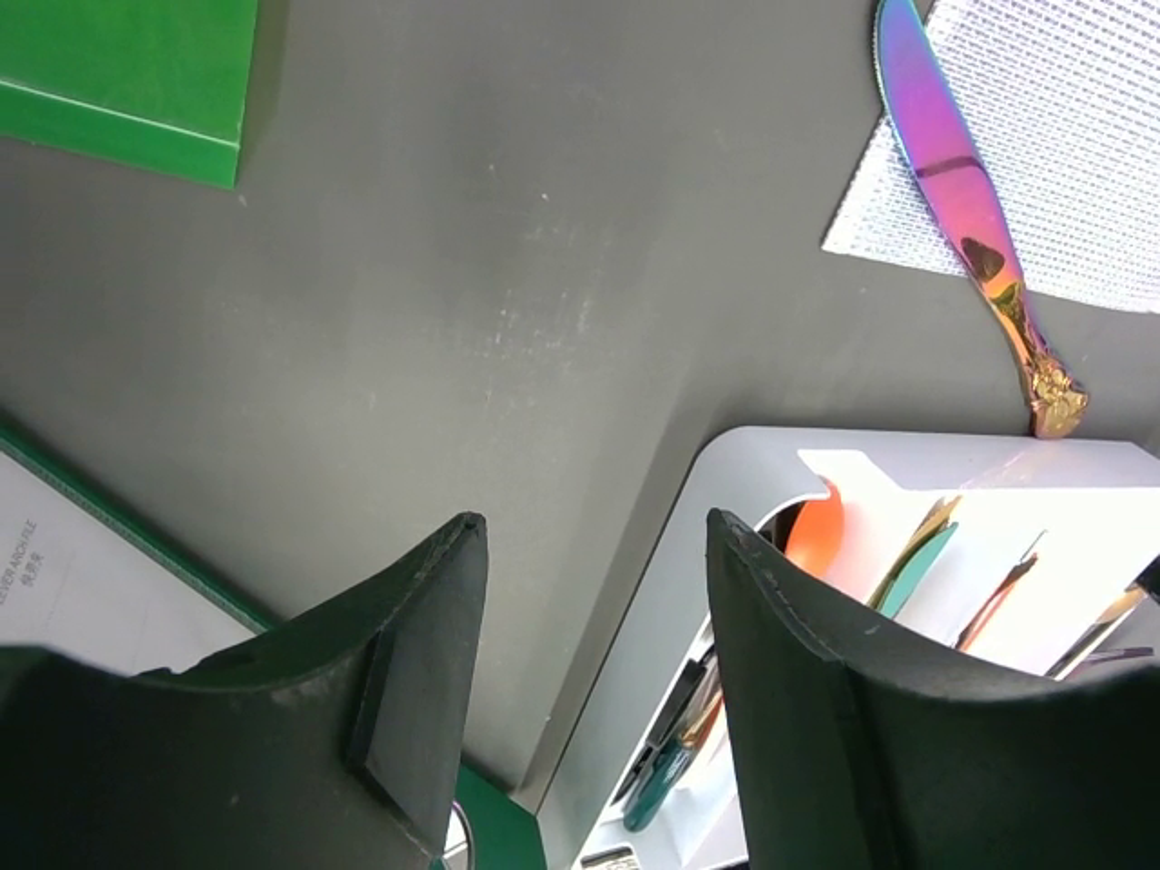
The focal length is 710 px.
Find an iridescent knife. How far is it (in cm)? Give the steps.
Position in the image: (963, 198)
Edge pixels: (941, 232), (1001, 206)
Span in pixels = √((1001 − 941)² + (232 − 206)²) = 65 px
Real span ≈ 2.1 cm
Depth = focal length × real span / span in pixels = 710 × 2.1 / 65 = 22.9 cm
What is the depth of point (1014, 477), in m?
0.26
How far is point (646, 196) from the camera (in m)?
0.18
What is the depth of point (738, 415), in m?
0.23
